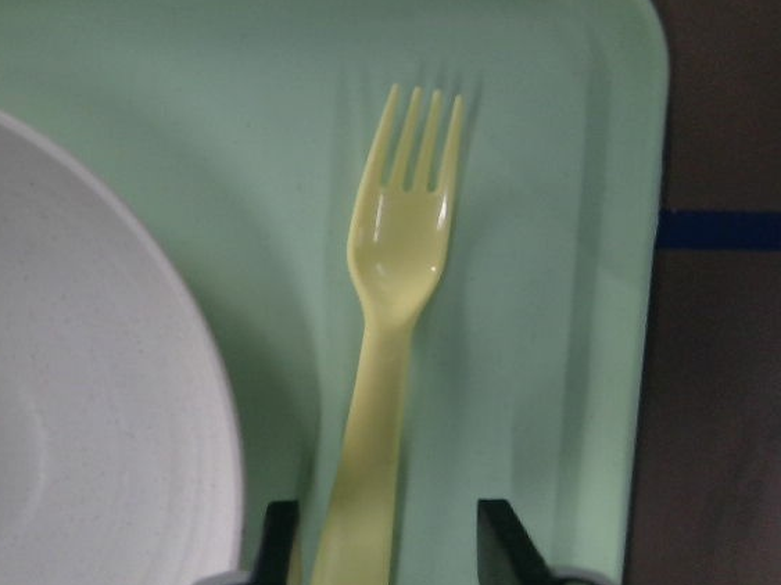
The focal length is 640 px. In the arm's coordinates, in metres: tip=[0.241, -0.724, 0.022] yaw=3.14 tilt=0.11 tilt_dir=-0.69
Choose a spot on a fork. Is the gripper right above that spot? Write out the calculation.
Fork: pixel (400, 229)
Where the gripper would land: (389, 521)
Error right in the picture ≈ 0.005 m
Error up in the picture ≈ 0.077 m
Picture right, in the arm's axes = (cos(yaw), sin(yaw)) = (cos(3.14), sin(3.14)) = (-1.000, 0.002)
Picture up, in the arm's axes = (-sin(yaw), cos(yaw)) = (-0.002, -1.000)
Move = error right × picture right + error up × picture up = 0.005 × (-1.000, 0.002) + 0.077 × (-0.002, -1.000) = (-0.005, -0.077) m
New position = tip + move = (0.241, -0.724) + (-0.005, -0.077) = (0.236, -0.801) m
Distance to move = √((-0.005)² + (-0.077)²) = 0.077 m
Lined up (within 0.02 m)? 0.077 ≥ 0.02, so no
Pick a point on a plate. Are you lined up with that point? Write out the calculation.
Plate: pixel (67, 433)
Where the gripper would land: (389, 521)
Error right in the picture ≈ -0.087 m
Error up in the picture ≈ 0.024 m
Picture right, in the arm's axes = (cos(yaw), sin(yaw)) = (cos(3.14), sin(3.14)) = (-1.000, 0.002)
Picture up, in the arm's axes = (-sin(yaw), cos(yaw)) = (-0.002, -1.000)
Move = error right × picture right + error up × picture up = -0.087 × (-1.000, 0.002) + 0.024 × (-0.002, -1.000) = (0.087, -0.024) m
New position = tip + move = (0.241, -0.724) + (0.087, -0.024) = (0.328, -0.748) m
Distance to move = √(0.087² + (-0.024)²) = 0.090 m
Lined up (within 0.02 m)? 0.090 ≥ 0.02, so no
